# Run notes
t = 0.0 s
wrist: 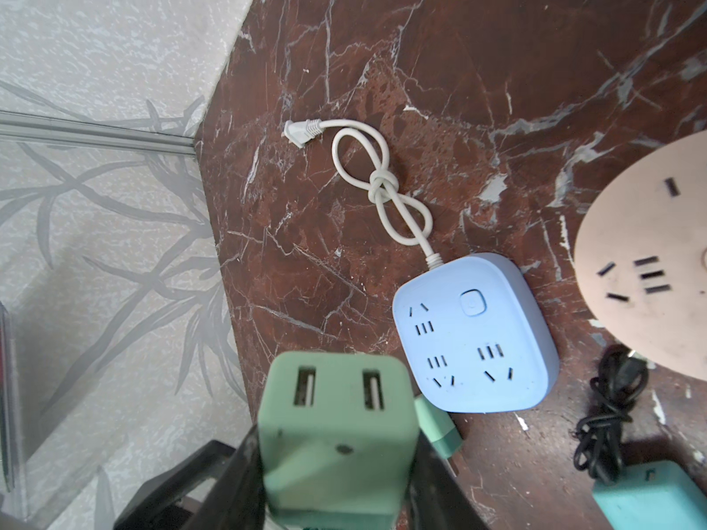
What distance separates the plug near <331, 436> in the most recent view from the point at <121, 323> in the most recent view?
0.658 metres
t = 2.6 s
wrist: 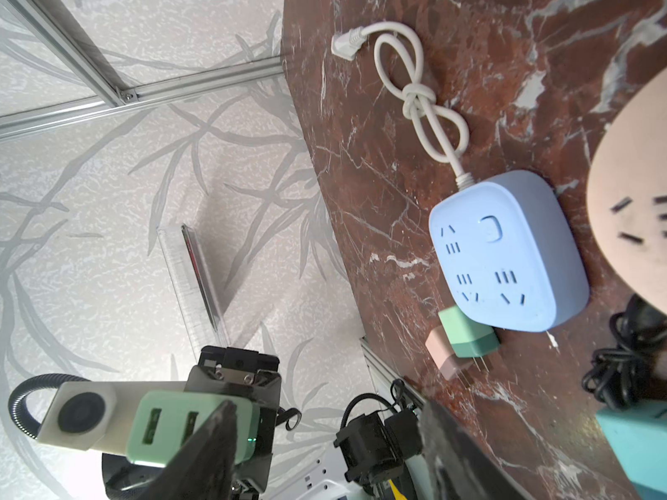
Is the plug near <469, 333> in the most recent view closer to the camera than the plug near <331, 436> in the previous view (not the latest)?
no
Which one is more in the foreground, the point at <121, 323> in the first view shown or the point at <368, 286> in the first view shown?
the point at <368, 286> in the first view shown
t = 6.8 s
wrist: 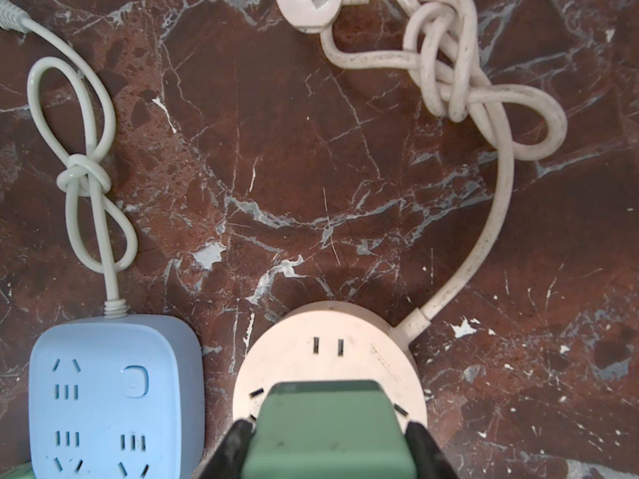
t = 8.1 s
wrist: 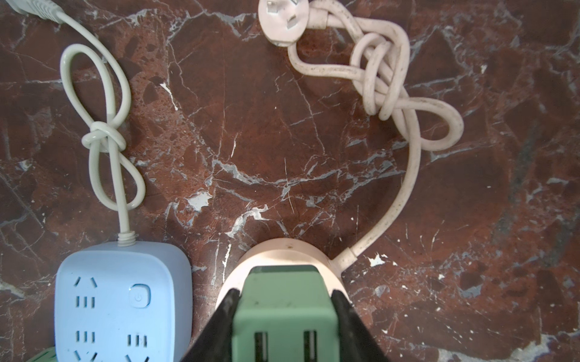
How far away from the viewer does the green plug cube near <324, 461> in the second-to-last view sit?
0.075 metres
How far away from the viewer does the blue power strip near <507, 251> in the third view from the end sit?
0.182 metres
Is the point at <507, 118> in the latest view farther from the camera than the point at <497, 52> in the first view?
no
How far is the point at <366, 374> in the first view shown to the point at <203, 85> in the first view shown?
0.675 metres
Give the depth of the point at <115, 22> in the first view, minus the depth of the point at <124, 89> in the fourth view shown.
0.239 metres
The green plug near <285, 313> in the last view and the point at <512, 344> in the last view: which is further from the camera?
the point at <512, 344> in the last view
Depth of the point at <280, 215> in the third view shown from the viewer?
0.209 metres
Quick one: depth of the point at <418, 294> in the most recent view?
0.166 metres
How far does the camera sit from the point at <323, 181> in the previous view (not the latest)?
0.205 metres
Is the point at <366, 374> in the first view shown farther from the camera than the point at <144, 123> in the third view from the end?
no
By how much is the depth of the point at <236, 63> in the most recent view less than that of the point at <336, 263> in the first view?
0.172 metres
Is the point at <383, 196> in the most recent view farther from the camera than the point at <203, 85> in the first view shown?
no
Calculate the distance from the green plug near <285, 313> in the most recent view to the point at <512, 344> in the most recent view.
0.213 metres
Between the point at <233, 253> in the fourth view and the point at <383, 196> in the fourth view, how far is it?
0.134 metres
